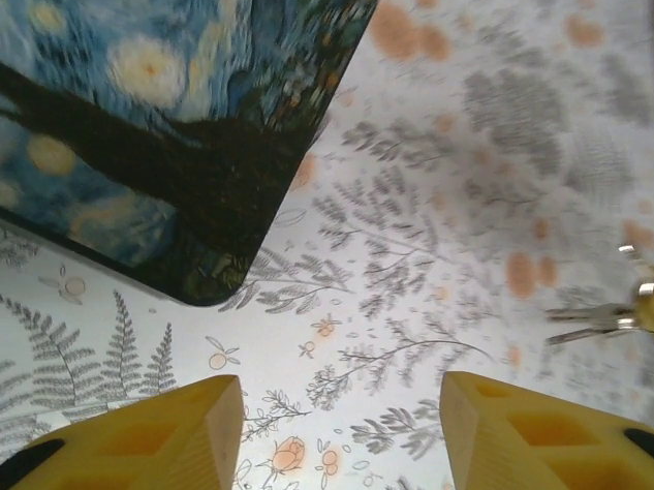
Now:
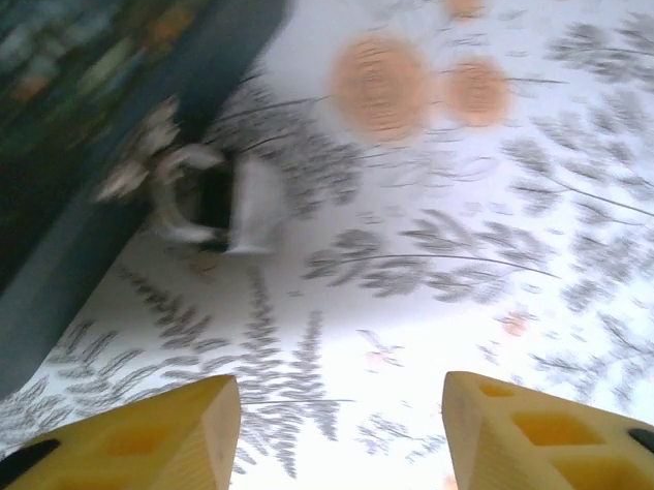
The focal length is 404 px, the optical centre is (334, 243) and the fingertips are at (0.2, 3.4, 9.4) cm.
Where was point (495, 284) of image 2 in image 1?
[308, 299]
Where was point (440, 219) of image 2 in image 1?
[265, 253]
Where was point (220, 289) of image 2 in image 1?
[88, 309]
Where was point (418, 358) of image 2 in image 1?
[252, 356]
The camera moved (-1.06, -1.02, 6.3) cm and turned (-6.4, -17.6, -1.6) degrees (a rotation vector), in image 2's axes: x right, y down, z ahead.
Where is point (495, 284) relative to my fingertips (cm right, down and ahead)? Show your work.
Match in image 1: (308, 299)
Lens distortion: small
With the camera's turn undone = (308, 299) rotated by (6.4, 17.6, 1.6) degrees = (433, 255)
Disparity in x = 433 − 495 = -62 px
Pixels from centre = 433 − 334 = 99 px
Depth = (focal length × move right − pixels from centre × move ahead) / disparity = (404 × (-1.06) − 99 × 6.3) / (-62) = (-428.24 − 623.7) / (-62) = -1051.94 / (-62) = 17.0 cm
Right of the camera = (x − centre x) × depth / focal length = (495 − 334) × 17.0 / 404 = 6.8 cm
Down from the camera = (y − centre y) × depth / focal length = (284 − 243) × 17.0 / 404 = 1.7 cm
From the fingertips = (right, down, depth) − fingertips = (6.8, 1.7, 17.0) − (0.2, 3.4, 9.4) = (6.6, -1.7, 7.6) cm
Is that point where the fingertips would close? no
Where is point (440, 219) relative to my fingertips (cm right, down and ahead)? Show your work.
Match in image 1: (265, 253)
Lens distortion: small
With the camera's turn undone = (265, 253) rotated by (6.4, 17.6, 1.6) degrees = (391, 207)
Disparity in x = 391 − 440 = -49 px
Pixels from centre = 391 − 334 = 57 px
Depth = (focal length × move right − pixels from centre × move ahead) / disparity = (404 × (-1.06) − 57 × 6.3) / (-49) = (-428.24 − 359.1) / (-49) = -787.34 / (-49) = 16.1 cm
Right of the camera = (x − centre x) × depth / focal length = (440 − 334) × 16.1 / 404 = 4.2 cm
Down from the camera = (y − centre y) × depth / focal length = (219 − 243) × 16.1 / 404 = -1.0 cm
From the fingertips = (right, down, depth) − fingertips = (4.2, -1.0, 16.1) − (0.2, 3.4, 9.4) = (4.0, -4.4, 6.7) cm
Is that point where the fingertips would close? no
